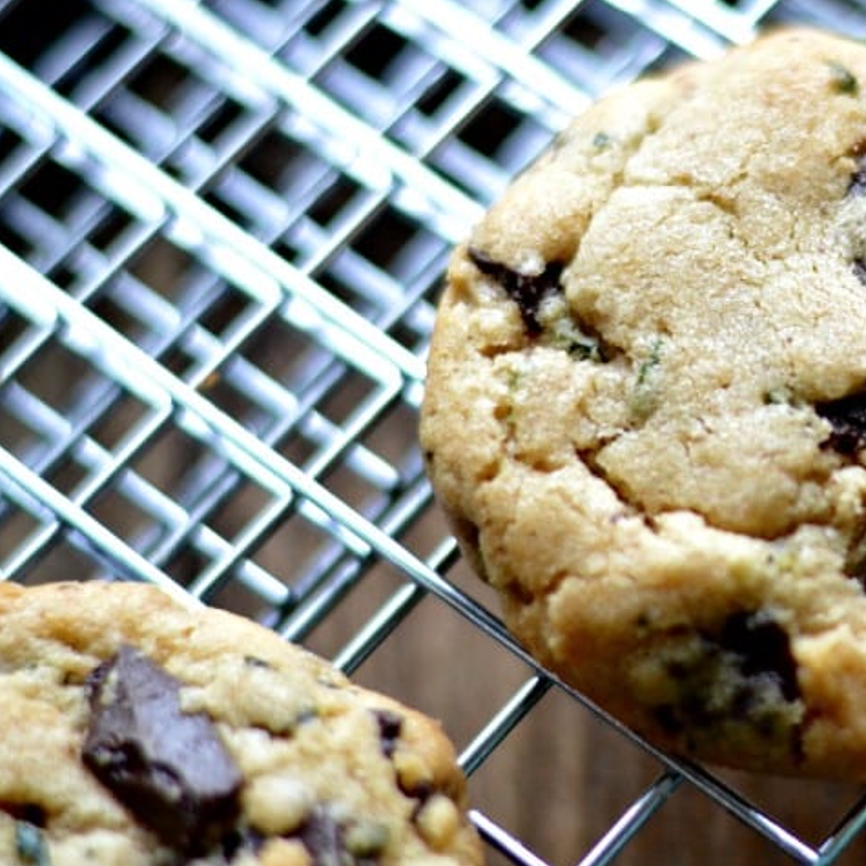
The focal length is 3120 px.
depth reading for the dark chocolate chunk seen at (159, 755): 27.8 cm.
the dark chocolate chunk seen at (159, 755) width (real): 1.1 cm.
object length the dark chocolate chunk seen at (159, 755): 1.9 cm.
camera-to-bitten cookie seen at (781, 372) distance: 28.7 cm.
